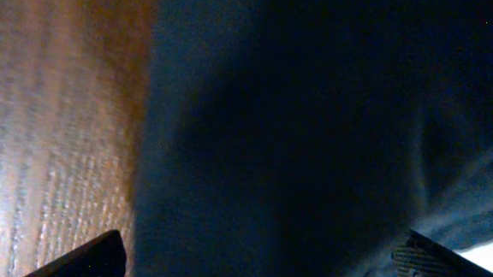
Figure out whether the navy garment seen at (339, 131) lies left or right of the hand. right
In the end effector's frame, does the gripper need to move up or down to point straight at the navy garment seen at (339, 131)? up
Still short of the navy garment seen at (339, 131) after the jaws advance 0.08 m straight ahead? no
